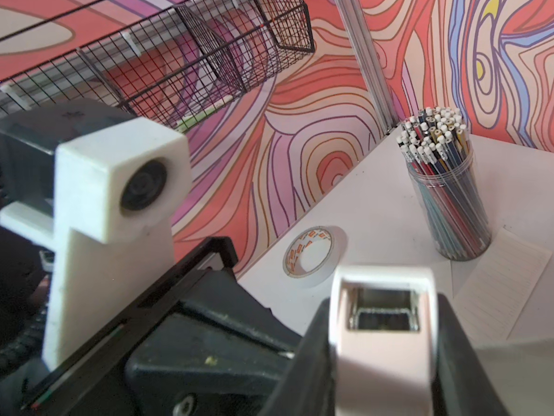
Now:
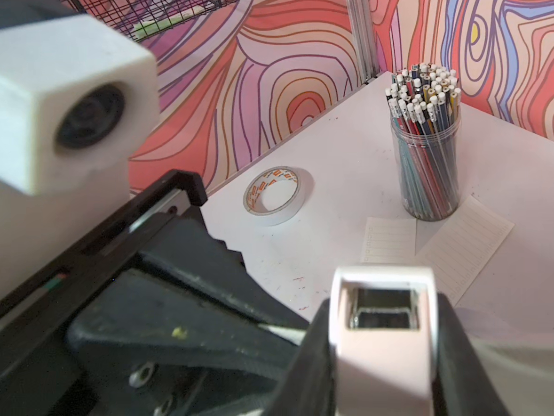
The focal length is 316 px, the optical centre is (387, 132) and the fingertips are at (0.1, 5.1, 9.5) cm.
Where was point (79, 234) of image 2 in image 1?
[137, 292]
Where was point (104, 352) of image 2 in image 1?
[153, 384]
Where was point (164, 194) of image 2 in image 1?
[202, 257]
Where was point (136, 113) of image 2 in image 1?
[175, 180]
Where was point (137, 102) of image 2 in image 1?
[175, 172]
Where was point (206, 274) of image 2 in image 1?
[233, 314]
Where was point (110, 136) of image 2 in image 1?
[157, 200]
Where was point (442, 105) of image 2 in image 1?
[450, 143]
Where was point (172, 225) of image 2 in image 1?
[207, 277]
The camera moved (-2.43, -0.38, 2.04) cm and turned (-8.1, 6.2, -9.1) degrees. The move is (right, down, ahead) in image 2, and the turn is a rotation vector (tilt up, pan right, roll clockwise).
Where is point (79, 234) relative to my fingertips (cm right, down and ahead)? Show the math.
Same point in image 1: (137, 292)
Lens distortion: small, but non-square pixels can throw off triangulation
Depth by eye ≈ 11.6 cm
Right of the camera ≈ -11.3 cm
Down from the camera ≈ 3.5 cm
Offset = (right, down, depth) - fingertips = (-11.3, 3.5, 11.6) - (0.1, 5.1, 9.5) = (-11.4, -1.6, 2.1) cm
Between the fingers? no
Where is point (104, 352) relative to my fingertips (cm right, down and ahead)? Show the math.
Same point in image 1: (153, 384)
Lens distortion: small, but non-square pixels can throw off triangulation
Depth by eye ≈ 9.4 cm
Right of the camera ≈ -8.4 cm
Down from the camera ≈ 6.1 cm
Offset = (right, down, depth) - fingertips = (-8.4, 6.1, 9.4) - (0.1, 5.1, 9.5) = (-8.5, 1.0, -0.1) cm
Between the fingers? no
